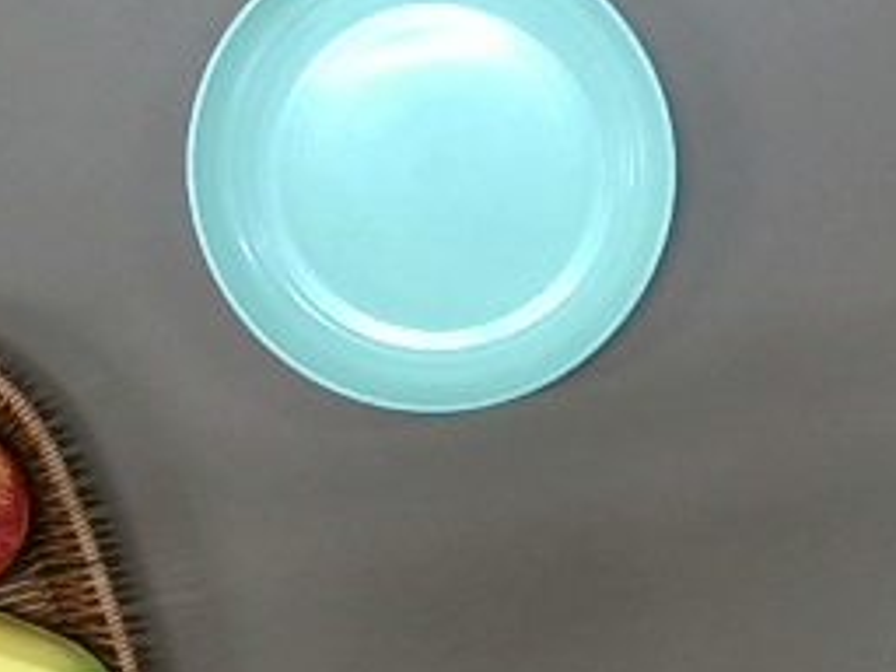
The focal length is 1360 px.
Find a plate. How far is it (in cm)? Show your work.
Pixel: (435, 169)
Opposite edges: (243, 12), (622, 327)
Size in the image = √((622 − 243)² + (327 − 12)²) = 493 px
True size ≈ 20.1 cm
Depth = focal length × true size / size in the image = 1360 × 20.1 / 493 = 55.4 cm
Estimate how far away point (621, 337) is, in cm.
57.5
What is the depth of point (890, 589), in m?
0.581
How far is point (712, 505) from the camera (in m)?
0.581
